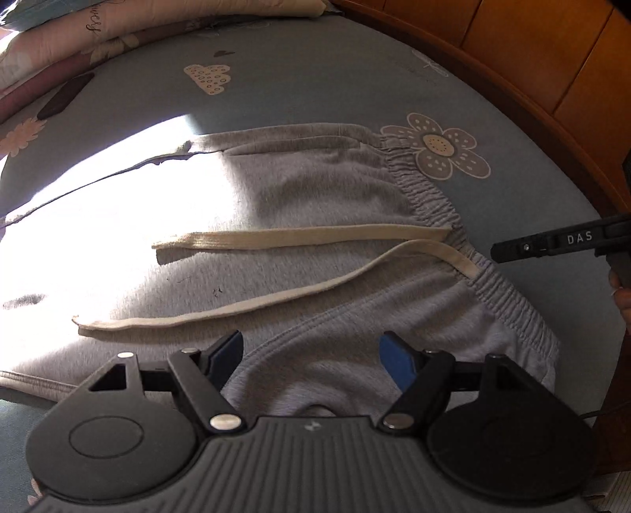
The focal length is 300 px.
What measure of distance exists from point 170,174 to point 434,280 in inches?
10.48

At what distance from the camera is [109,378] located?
0.07 metres

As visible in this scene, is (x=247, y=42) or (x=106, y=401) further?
(x=247, y=42)

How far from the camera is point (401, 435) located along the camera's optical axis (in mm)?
55

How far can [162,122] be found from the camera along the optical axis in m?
0.31

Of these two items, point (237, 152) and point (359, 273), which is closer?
point (359, 273)

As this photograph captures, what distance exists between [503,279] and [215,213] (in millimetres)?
271

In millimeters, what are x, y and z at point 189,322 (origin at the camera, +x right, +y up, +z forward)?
(-88, -40, 196)

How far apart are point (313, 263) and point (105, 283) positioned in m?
0.18

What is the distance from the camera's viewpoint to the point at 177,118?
12.37 inches

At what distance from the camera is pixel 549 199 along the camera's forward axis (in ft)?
1.15

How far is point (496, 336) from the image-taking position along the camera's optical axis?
0.21 meters

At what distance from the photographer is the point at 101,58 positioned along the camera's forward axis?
0.41m

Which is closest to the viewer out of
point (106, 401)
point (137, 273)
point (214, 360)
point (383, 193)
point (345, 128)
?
point (106, 401)

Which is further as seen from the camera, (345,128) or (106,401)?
(345,128)

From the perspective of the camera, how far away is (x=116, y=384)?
0.07m

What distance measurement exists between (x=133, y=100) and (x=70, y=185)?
181 mm

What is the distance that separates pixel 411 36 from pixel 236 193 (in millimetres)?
662

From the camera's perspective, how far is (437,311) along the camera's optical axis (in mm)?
215

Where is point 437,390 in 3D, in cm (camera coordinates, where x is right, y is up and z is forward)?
(3.5, -3.5, 7.3)

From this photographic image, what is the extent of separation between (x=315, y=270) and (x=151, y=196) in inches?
6.79

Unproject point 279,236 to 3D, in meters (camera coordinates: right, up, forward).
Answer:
(-0.026, 0.023, 0.231)

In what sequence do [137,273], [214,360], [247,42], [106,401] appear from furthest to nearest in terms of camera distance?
1. [247,42]
2. [137,273]
3. [214,360]
4. [106,401]
